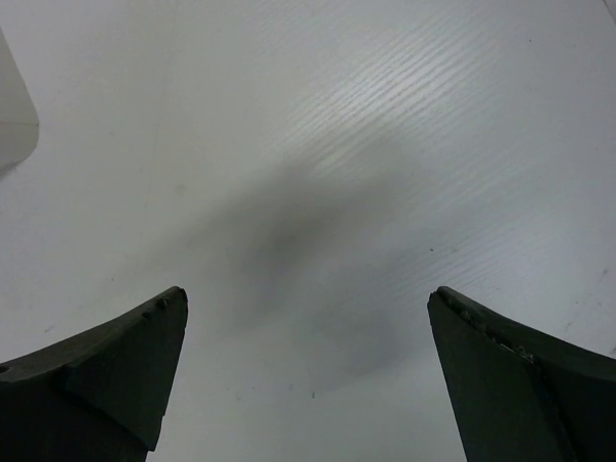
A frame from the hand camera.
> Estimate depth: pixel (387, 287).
243mm
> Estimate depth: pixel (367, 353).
254mm
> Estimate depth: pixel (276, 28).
220mm
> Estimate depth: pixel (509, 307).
235mm
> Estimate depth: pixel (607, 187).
212mm
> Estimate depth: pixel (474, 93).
212mm
